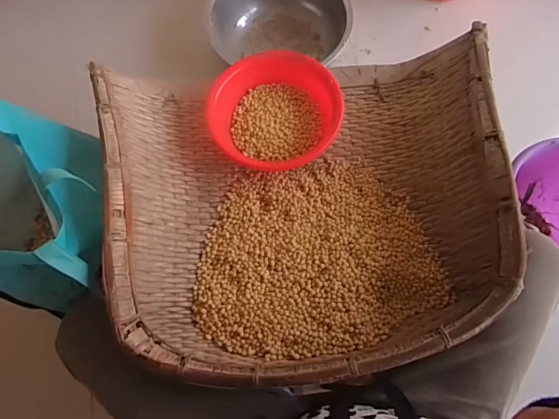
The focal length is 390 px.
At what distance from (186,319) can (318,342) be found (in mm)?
204

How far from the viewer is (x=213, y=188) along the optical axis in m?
0.688

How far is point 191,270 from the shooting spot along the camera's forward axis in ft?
2.081

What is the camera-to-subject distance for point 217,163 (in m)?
0.708

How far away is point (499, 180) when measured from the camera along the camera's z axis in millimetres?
520

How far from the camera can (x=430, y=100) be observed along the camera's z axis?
2.271ft

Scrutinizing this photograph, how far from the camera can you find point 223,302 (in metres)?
0.609

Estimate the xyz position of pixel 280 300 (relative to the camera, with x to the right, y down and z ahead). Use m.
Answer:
(0.002, 0.138, 0.594)

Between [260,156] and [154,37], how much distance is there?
964mm

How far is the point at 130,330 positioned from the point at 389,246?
1.277 ft

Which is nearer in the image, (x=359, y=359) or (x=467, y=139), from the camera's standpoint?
(x=359, y=359)

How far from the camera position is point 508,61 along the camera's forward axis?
64.97 inches

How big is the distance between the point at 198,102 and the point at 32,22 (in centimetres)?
94.5

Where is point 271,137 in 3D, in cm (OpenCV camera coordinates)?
(-1.3, -12.4, 68.2)

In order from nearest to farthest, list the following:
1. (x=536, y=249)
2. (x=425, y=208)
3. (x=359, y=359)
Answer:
1. (x=359, y=359)
2. (x=536, y=249)
3. (x=425, y=208)

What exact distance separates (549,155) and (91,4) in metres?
1.412

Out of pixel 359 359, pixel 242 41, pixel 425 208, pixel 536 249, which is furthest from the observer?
pixel 242 41

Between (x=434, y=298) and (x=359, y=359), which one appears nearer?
(x=359, y=359)

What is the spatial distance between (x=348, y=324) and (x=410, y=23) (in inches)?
39.23

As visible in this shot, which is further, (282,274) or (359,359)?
(282,274)

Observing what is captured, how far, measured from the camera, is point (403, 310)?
0.608 m

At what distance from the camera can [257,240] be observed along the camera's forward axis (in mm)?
638

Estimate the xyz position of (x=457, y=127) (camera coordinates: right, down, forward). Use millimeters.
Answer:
(288, -133, 620)
